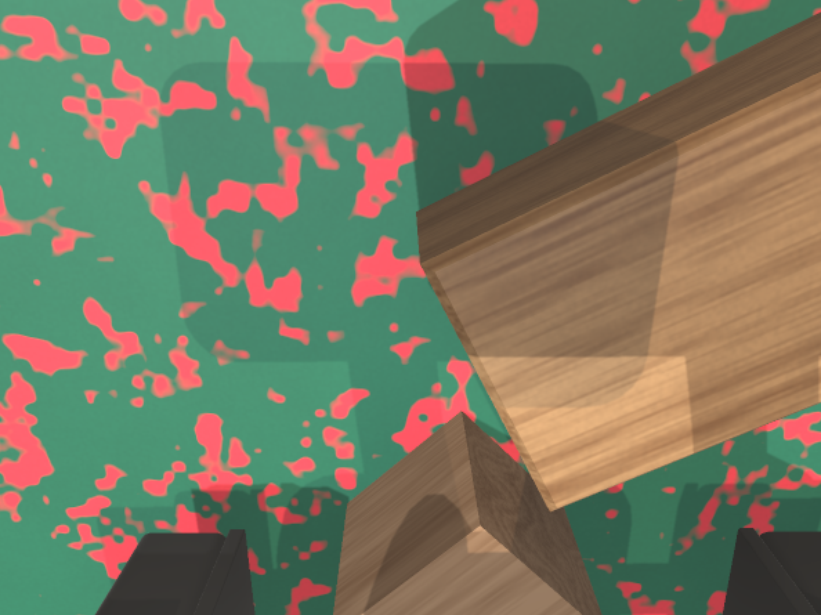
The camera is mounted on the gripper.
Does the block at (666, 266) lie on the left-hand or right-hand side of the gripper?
right
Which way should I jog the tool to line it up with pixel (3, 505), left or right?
left
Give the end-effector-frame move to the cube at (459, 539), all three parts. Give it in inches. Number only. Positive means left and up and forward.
[0.2, 0.8, -0.5]
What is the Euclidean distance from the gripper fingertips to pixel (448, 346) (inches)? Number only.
1.5
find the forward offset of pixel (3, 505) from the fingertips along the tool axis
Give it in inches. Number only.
0.5
